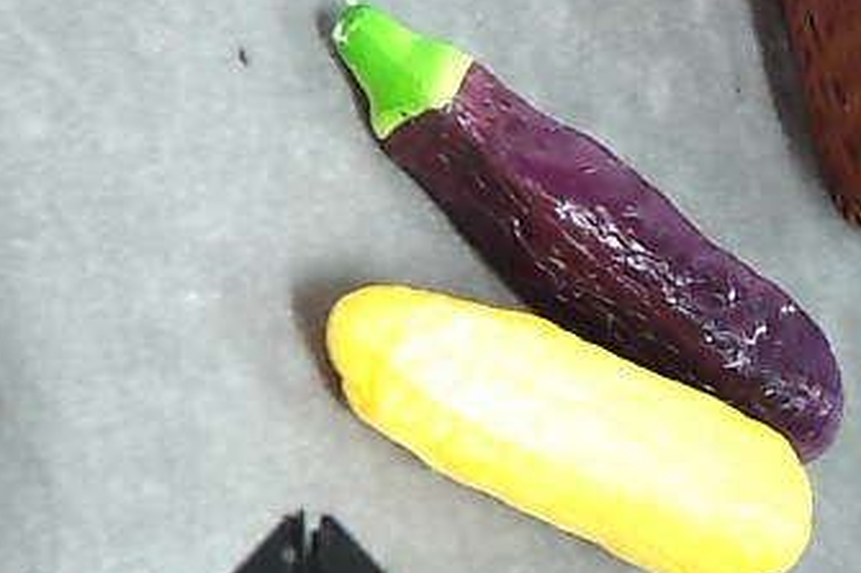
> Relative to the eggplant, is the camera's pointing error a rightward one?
no
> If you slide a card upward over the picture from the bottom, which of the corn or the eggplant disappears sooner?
the corn
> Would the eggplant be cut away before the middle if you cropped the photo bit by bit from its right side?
yes
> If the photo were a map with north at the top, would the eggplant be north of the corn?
yes
